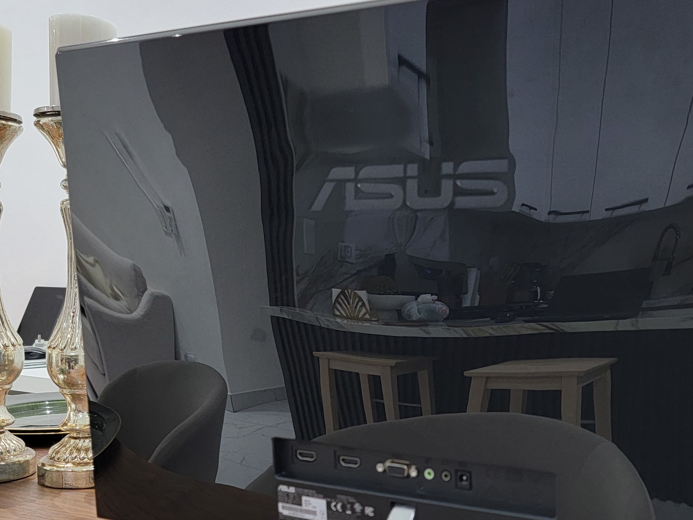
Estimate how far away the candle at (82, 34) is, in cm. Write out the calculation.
Edge pixels: (57, 13), (57, 107)
Physical size ≈ 11.6 cm
Size in the image = 107 − 13 = 94 px
Focal length ≈ 910 px
Distance = focal length × physical size ÷ size in the image = 910 × 11.6 ÷ 94 = 112.3 cm
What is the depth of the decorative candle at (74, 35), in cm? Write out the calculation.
Edge pixels: (58, 13), (58, 106)
Physical size ≈ 11.6 cm
Size in the image = 106 − 13 = 93 px
Distance = focal length × physical size ÷ size in the image = 910 × 11.6 ÷ 93 = 113.5 cm
